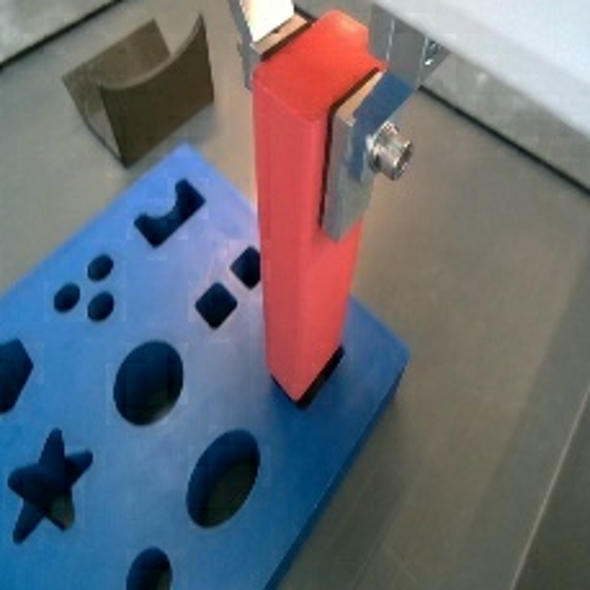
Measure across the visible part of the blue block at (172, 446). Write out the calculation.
True size ≈ 23.2 cm
Opposite edges: (8, 295), (290, 555)
Size in the image = √((290 - 8)² + (555 - 295)²) = 384 px
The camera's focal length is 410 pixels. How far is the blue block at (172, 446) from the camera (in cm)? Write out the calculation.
Depth = focal length · true size / size in the image = 410 · 23.2 / 384 = 24.8 cm
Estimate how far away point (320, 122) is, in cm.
11.7
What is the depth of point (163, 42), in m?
0.480
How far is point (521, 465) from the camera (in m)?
0.271
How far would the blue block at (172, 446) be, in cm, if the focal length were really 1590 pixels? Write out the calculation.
Depth = focal length · true size / size in the image = 1590 · 23.2 / 384 = 96.1 cm
